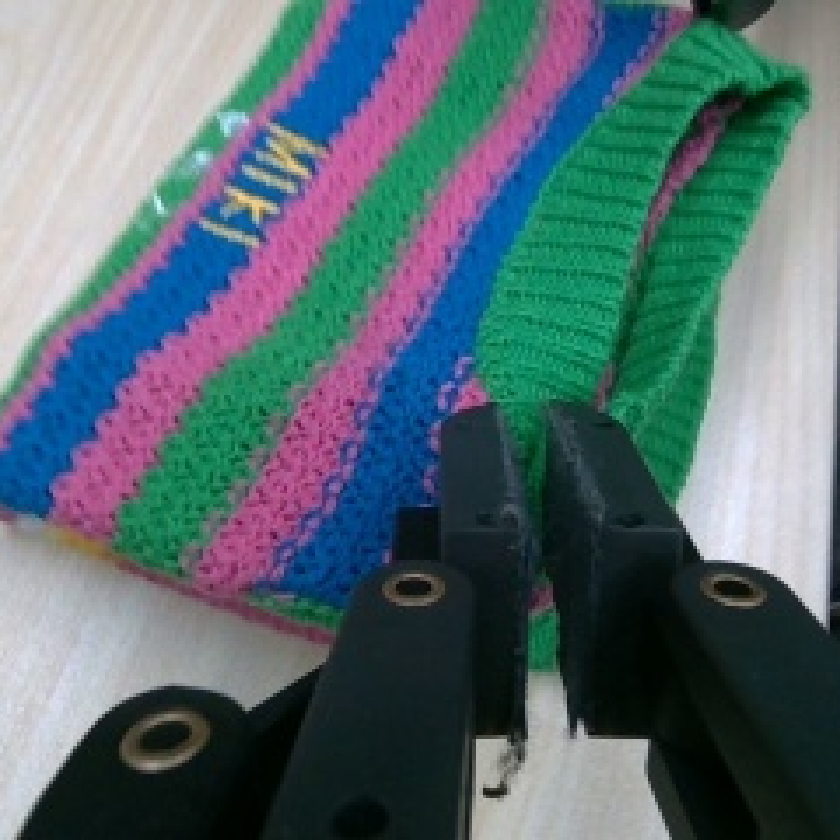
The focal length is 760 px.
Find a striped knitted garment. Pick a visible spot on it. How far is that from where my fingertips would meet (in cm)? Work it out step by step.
Where the fingertips would meet: pixel (523, 470), depth ≈ 11.4 cm
Striped knitted garment: pixel (435, 236), depth ≈ 16.2 cm
Forward = object depth − fingertip depth = 16.2 − 11.4 = 4.8 cm
Right of the fingertips ≈ -1.5 cm
Down from the fingertips ≈ -4.7 cm
Distance = √(forward² + right² + down²) = √(4.8² + (-1.5)² + (-4.7)²) = 6.9 cm
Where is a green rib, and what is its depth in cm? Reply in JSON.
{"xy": [215, 453], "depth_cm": 11.9}
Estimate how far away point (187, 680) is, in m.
0.147
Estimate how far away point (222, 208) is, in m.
0.165
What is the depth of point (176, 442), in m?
0.120
